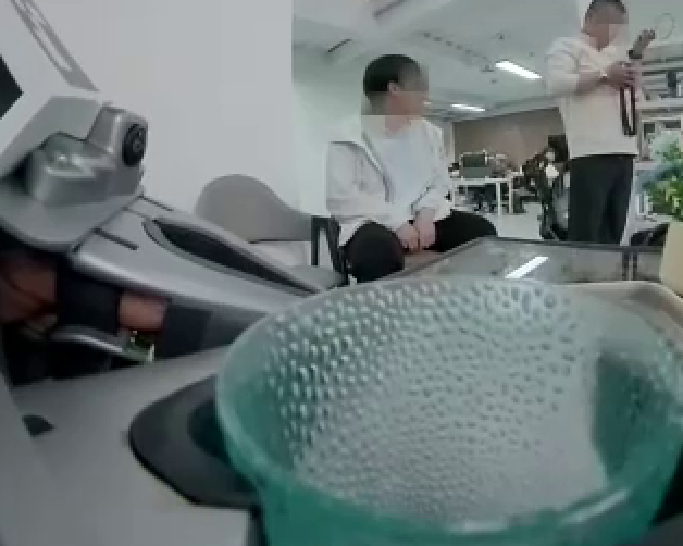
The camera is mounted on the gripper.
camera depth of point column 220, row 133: 126.9cm
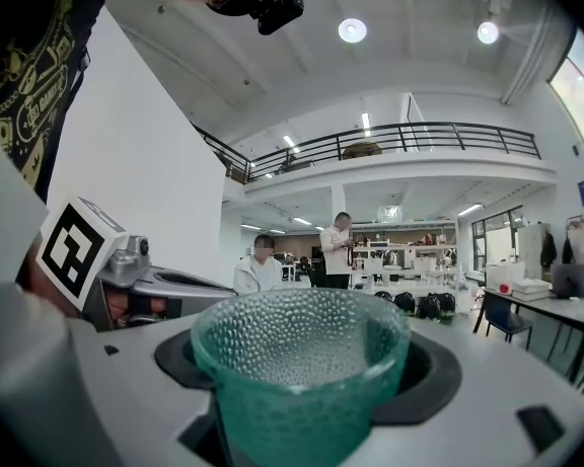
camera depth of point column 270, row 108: 387.3cm
